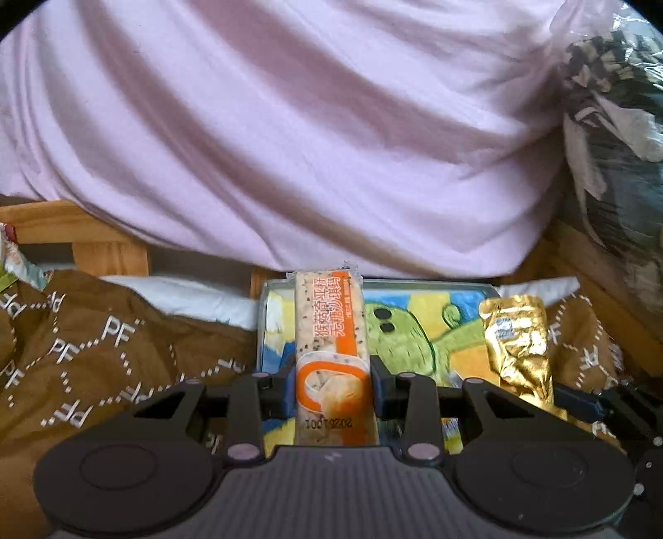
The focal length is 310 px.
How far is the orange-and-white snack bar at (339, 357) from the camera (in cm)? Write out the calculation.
Actual size ≈ 3.3 cm
Edge pixels: (296, 362), (369, 355)
Size in pixels = √((369 - 296)² + (362 - 355)²) = 73 px
Depth = focal length × actual size / size in pixels = 310 × 3.3 / 73 = 14.0 cm
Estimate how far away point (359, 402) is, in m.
0.12
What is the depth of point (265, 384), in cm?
10.6
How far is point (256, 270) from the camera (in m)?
0.40
